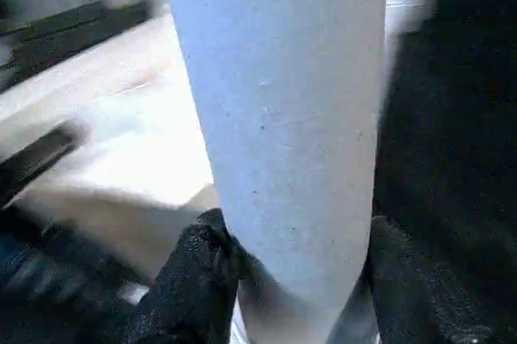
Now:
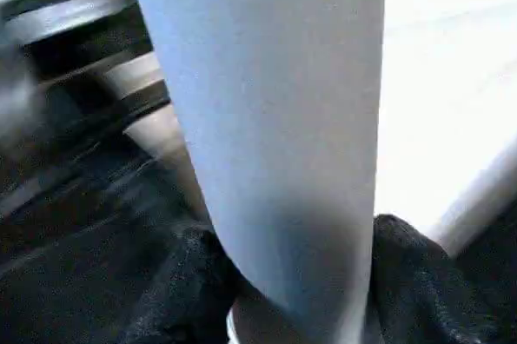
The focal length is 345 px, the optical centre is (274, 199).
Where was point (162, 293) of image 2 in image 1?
on the gripper
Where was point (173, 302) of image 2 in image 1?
on the gripper
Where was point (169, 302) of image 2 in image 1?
on the gripper
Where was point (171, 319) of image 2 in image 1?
on the gripper
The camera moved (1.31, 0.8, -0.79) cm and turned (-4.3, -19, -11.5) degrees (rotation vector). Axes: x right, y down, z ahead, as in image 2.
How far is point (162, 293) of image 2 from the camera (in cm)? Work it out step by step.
Same point in image 1: it moves with the camera, so can't triangulate
Depth ≈ 6.4 cm
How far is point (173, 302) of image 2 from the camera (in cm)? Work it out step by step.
Same point in image 1: it moves with the camera, so can't triangulate
Depth ≈ 6.2 cm
